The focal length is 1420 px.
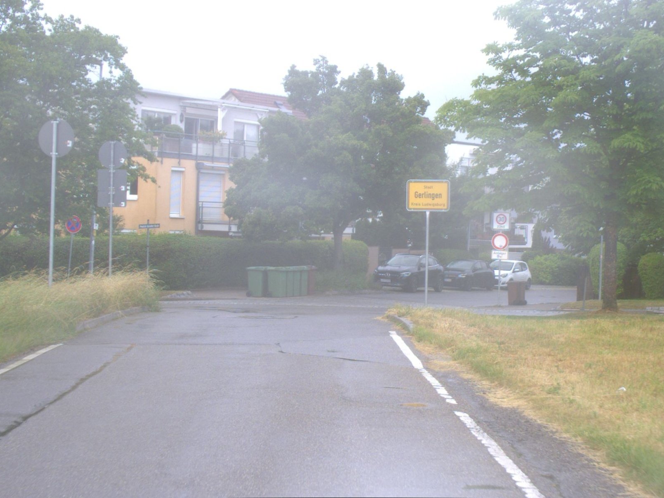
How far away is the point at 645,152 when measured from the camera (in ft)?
101

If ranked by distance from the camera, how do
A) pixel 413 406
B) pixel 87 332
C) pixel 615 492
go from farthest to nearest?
pixel 87 332 > pixel 413 406 > pixel 615 492

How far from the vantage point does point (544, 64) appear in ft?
104

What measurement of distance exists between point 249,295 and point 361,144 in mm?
6909

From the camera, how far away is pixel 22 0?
37.9 metres

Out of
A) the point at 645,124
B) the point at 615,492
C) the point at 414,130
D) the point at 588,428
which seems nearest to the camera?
the point at 615,492

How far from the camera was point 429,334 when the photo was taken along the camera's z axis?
67.2ft

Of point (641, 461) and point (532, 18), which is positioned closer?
point (641, 461)

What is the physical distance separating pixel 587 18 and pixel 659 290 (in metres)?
19.1

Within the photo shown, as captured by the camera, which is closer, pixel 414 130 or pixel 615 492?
pixel 615 492

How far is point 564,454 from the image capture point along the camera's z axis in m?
9.98

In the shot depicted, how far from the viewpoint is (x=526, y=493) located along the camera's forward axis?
847cm

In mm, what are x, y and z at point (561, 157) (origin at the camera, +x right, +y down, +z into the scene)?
(4761, -1890, 29417)

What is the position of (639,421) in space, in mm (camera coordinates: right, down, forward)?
(2446, 1366, 11287)

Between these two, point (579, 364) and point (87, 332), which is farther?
point (87, 332)

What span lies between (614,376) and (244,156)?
51.5 meters

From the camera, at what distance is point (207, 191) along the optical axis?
2480 inches

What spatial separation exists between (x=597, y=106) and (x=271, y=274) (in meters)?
21.9

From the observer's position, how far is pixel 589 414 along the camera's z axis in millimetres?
11786

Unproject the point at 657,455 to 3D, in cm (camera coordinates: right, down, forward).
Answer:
(211, 133, 922)

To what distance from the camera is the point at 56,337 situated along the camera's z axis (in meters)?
19.2

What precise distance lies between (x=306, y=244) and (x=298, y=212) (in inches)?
264

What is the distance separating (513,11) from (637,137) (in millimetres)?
5825
